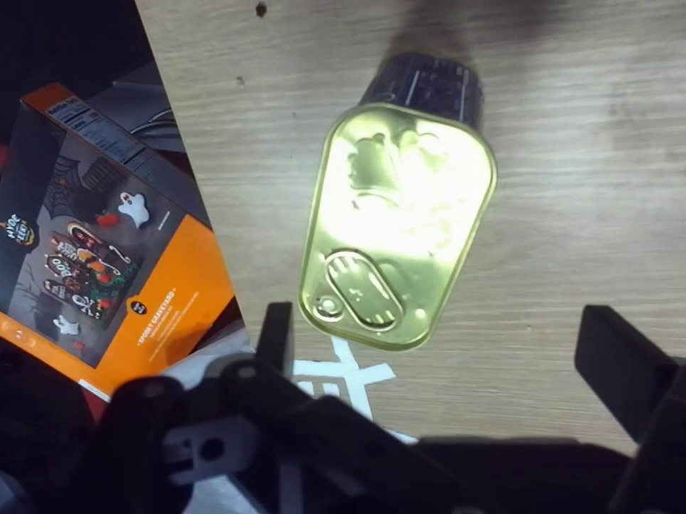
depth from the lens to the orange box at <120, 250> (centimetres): 50.3
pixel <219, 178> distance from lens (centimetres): 26.6
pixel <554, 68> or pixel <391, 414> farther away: pixel <391, 414>
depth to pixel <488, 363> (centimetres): 29.5
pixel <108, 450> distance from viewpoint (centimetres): 9.0
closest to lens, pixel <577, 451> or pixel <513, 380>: pixel <577, 451>
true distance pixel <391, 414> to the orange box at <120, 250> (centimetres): 31.6
